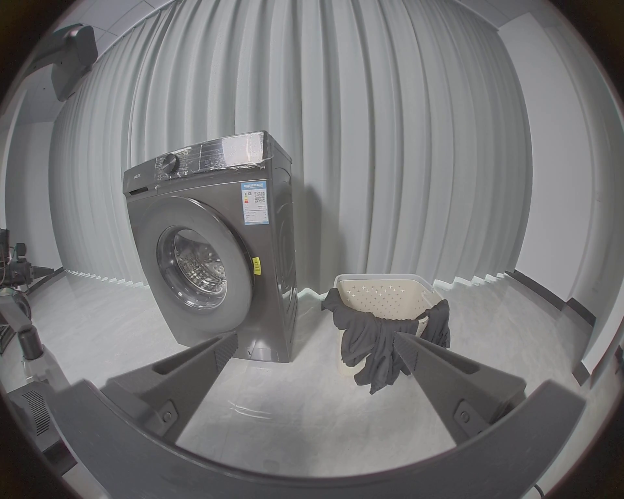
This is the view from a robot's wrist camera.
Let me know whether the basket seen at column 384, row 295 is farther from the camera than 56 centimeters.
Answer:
yep
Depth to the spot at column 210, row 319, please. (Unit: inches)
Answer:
It's 20.1 inches away.
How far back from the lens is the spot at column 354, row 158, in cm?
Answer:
Depth: 87.0 centimeters.
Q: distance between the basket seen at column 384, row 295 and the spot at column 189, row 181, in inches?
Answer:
Roughly 32.5 inches.
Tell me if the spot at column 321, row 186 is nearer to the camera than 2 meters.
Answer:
yep
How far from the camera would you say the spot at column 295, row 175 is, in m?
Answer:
About 0.897 meters from the camera.
